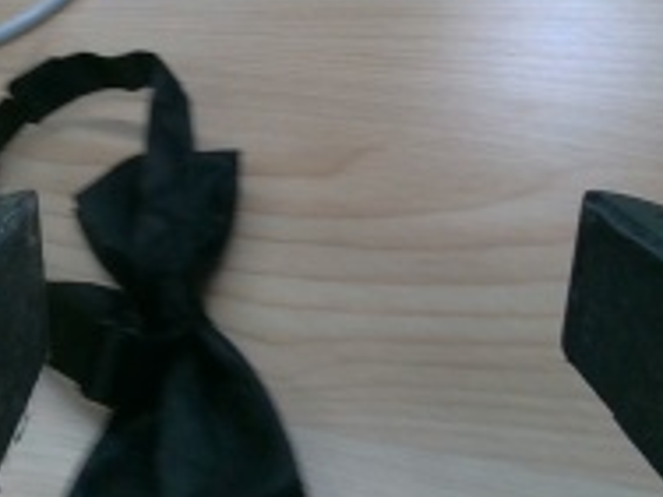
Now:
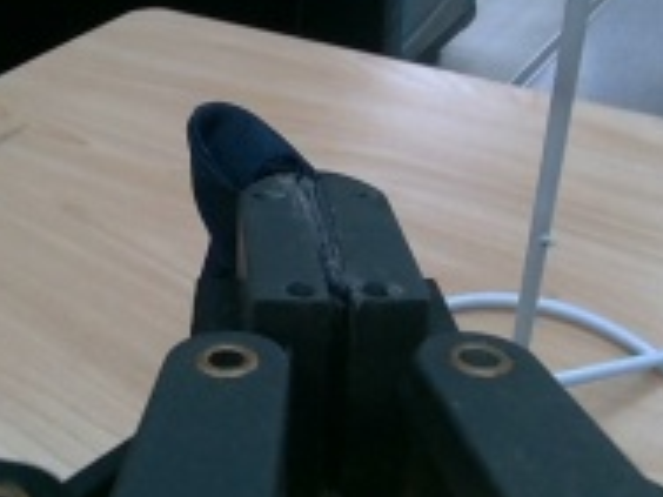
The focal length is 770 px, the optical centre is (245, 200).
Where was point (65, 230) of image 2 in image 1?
out of view
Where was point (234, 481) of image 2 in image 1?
on the gripper
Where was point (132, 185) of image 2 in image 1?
out of view
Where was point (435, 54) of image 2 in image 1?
out of view
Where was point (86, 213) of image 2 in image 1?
out of view
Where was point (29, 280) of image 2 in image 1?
out of view
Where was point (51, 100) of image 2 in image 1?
out of view
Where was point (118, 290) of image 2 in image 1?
out of view
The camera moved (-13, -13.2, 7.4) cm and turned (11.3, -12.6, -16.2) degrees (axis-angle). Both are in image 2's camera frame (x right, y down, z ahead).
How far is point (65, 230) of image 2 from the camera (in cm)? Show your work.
Same point in image 1: out of view, so can't triangulate
Depth by eye ≈ 38.7 cm
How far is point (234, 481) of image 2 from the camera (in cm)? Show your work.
Same point in image 1: it moves with the camera, so can't triangulate
Depth by eye ≈ 5.6 cm
